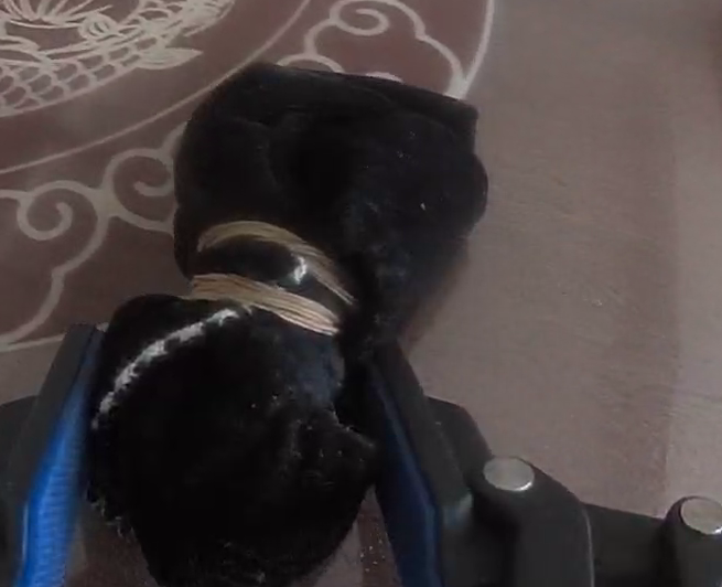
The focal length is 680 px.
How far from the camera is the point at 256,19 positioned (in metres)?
0.193

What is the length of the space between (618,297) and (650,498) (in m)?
0.047

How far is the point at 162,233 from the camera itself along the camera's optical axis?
0.153m

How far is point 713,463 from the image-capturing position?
133 mm

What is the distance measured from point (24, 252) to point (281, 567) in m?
0.101

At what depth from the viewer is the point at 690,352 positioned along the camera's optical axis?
0.479ft

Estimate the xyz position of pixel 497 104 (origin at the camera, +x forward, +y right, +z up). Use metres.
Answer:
(0.181, 0.039, 0.050)

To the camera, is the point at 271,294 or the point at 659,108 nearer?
the point at 271,294

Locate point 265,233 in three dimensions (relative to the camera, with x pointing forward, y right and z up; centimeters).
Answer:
(10.7, -1.5, 0.9)

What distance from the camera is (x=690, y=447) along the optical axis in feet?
0.441

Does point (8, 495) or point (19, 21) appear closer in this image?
point (8, 495)

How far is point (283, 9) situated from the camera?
196 millimetres

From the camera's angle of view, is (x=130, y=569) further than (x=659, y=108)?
No

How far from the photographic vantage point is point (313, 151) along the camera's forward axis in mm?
117

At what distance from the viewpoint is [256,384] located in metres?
0.090

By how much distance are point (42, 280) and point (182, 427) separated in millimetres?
75

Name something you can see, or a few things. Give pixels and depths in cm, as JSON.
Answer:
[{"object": "black velvet pouch", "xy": [299, 209], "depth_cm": 11.1}]

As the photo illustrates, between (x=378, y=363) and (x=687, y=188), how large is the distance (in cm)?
11.5
